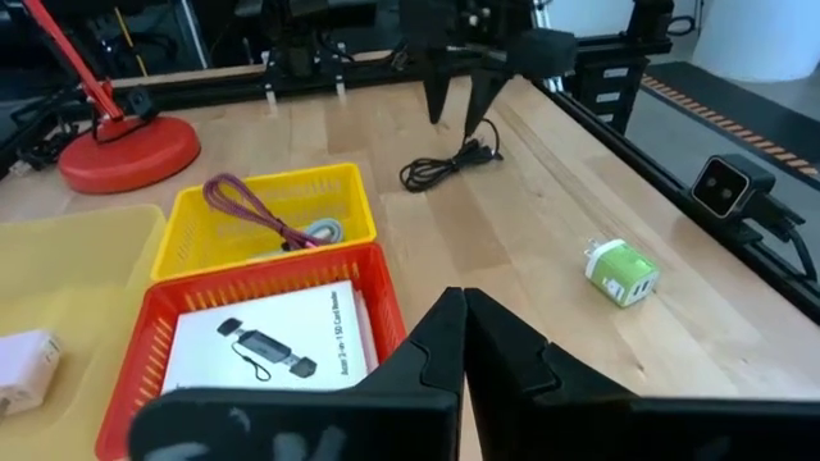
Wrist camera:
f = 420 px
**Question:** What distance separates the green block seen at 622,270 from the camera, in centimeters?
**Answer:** 29.9 centimeters

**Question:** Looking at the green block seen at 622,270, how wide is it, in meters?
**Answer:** 0.051 meters

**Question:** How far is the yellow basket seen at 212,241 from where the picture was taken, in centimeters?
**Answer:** 36.8 centimeters

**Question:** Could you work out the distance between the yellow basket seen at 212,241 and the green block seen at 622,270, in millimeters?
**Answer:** 338 millimeters

